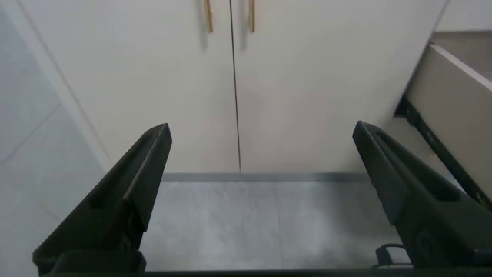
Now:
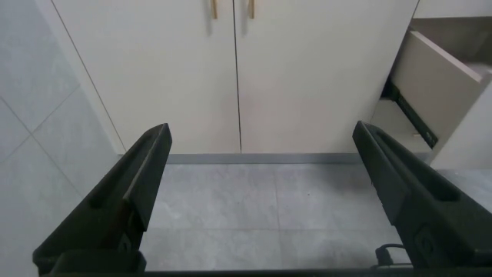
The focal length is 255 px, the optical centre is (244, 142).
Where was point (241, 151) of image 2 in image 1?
[241, 170]
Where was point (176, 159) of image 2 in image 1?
[170, 177]
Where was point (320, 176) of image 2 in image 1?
[325, 196]
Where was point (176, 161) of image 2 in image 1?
[170, 178]
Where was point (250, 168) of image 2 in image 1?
[251, 186]
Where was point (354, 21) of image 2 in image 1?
[367, 34]
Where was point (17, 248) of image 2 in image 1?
out of view
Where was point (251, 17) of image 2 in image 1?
[251, 30]
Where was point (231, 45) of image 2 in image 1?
[229, 59]
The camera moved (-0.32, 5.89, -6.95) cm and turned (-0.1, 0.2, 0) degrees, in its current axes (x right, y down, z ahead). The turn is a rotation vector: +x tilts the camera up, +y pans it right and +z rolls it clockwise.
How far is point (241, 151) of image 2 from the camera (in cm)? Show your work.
Same point in image 1: (241, 170)
Lens distortion: small
Without the rotation = (241, 170) rotated by (0.1, -0.2, 0) degrees = (240, 170)
Disparity in y = 170 - 151 = 19 px
Pixels from centre = 170 - 142 = 28 px
Depth = (focal length × move down - pixels from centre × move ahead) / disparity = (255 × 5.89 - 28 × (-6.95)) / 19 = (1501.95 - (-194.6)) / 19 = 1696.55 / 19 = 89.3 cm
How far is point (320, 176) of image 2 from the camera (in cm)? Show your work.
Same point in image 1: (325, 196)
Lens distortion: small
Without the rotation = (325, 196) rotated by (0.1, -0.2, 0) degrees = (324, 195)
Disparity in y = 195 - 176 = 19 px
Pixels from centre = 195 - 142 = 53 px
Depth = (focal length × move down - pixels from centre × move ahead) / disparity = (255 × 5.89 - 53 × (-6.95)) / 19 = (1501.95 - (-368.35)) / 19 = 1870.3 / 19 = 98.4 cm
